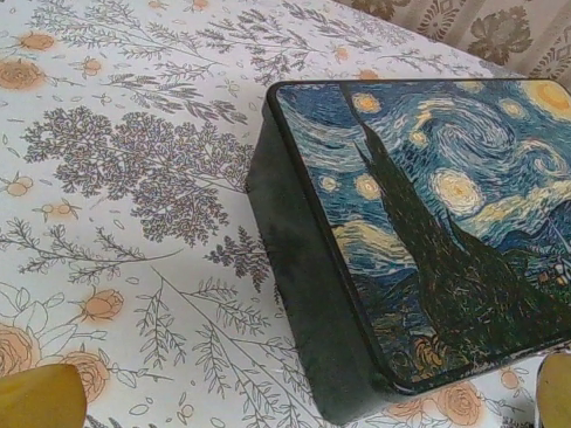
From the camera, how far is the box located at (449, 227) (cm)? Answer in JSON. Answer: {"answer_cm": 23}
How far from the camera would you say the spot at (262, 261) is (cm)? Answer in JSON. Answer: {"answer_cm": 29}
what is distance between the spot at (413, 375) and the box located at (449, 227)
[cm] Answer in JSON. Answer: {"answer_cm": 8}
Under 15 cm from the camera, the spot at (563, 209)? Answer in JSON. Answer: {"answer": false}
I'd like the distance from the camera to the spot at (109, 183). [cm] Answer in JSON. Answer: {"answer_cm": 30}
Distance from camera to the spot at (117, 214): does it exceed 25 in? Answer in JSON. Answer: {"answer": false}
